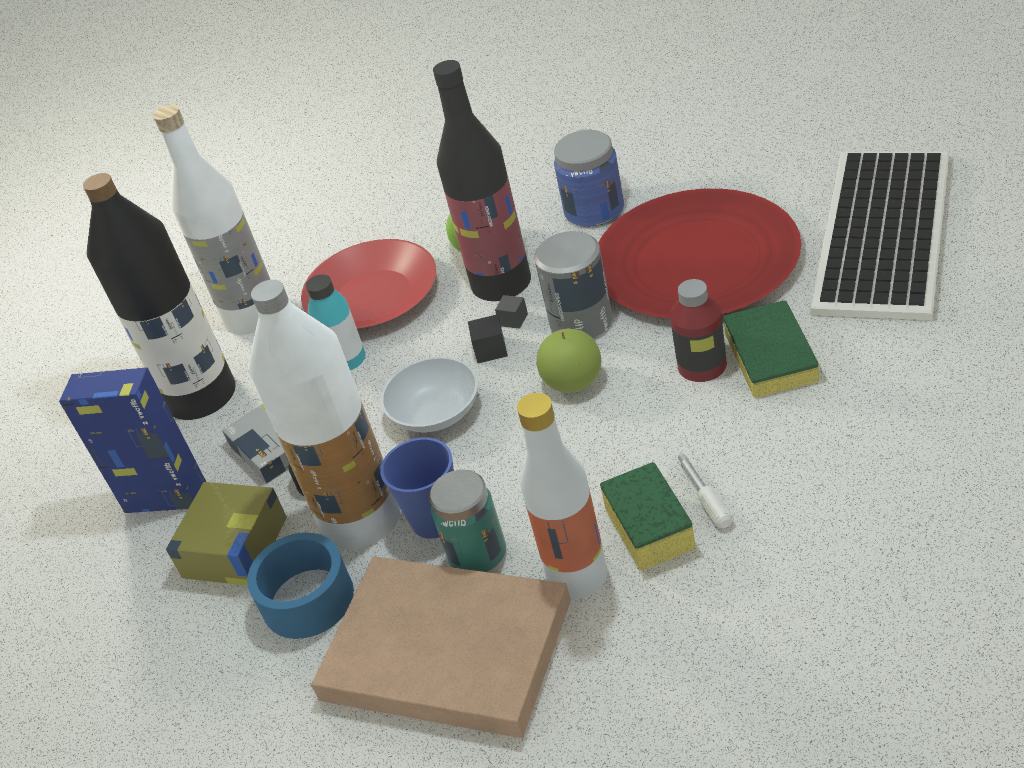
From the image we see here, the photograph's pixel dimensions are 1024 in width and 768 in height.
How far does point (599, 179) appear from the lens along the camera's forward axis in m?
1.640

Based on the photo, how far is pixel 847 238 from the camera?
5.110 feet

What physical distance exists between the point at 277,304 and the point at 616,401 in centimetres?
42.6

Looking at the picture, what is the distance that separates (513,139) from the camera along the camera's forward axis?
187.5 cm

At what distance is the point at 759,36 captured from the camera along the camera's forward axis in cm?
194.7

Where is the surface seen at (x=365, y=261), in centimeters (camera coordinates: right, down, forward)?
(-18.8, -15.7, 171.3)

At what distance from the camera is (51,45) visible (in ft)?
7.843

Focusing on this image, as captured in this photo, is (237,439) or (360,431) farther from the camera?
(237,439)

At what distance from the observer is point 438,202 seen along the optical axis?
5.897 ft

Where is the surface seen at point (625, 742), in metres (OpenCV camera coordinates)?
(0.098, 0.309, 1.150)

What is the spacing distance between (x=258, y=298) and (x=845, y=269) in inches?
27.15

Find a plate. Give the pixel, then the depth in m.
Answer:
(699, 246), 1.615 m

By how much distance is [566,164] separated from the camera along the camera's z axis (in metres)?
1.633

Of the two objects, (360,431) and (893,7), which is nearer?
(360,431)

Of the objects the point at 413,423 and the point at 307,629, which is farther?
the point at 413,423

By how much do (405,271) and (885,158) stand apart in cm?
61.2

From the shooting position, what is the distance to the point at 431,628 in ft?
4.084

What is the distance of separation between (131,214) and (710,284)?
2.145 feet
